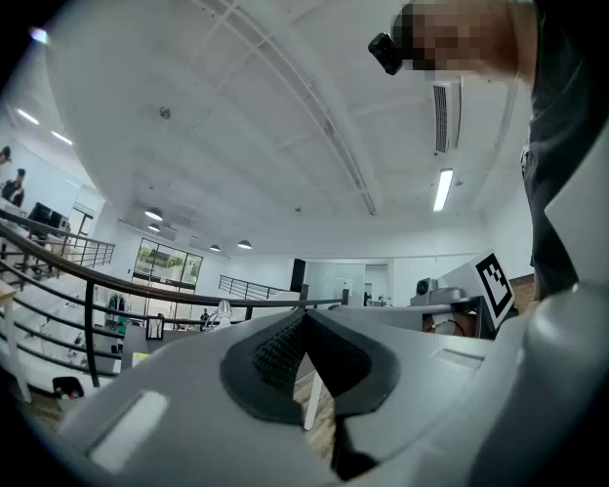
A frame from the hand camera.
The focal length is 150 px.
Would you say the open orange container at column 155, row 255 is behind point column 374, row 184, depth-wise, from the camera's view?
I don't see the open orange container anywhere in the frame.
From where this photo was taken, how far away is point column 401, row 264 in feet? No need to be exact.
About 11 ft
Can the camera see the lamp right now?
Yes
